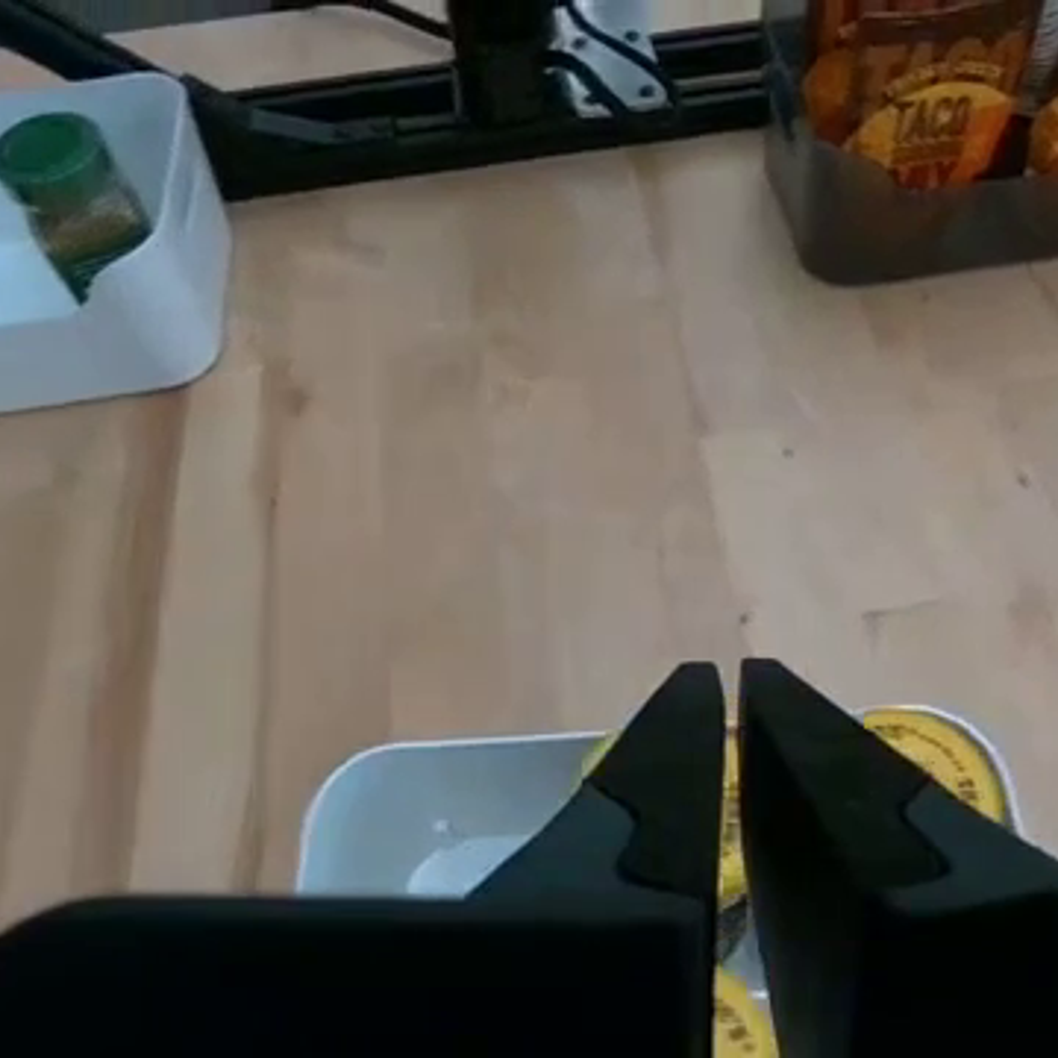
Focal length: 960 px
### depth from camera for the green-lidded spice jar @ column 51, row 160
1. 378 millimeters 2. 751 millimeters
1

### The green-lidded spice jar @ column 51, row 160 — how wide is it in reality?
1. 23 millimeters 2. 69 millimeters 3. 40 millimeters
3

